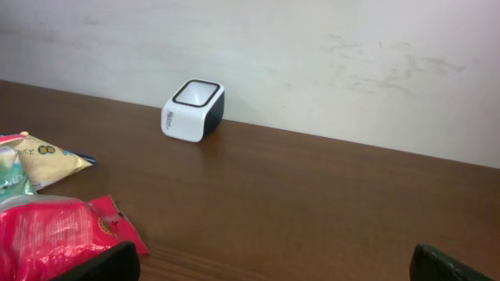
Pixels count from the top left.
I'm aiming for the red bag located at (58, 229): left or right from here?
Relative to my fingers, the red bag located at (58, 229) is on my left.
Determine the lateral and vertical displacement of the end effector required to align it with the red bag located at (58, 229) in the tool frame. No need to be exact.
Aligning the claw with the red bag located at (58, 229) in gripper coordinates takes 8 inches left and 4 inches down.
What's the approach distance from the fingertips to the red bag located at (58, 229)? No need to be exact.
Moving straight along its axis, the tool tip reaches the level of the red bag located at (58, 229) after 5 inches.
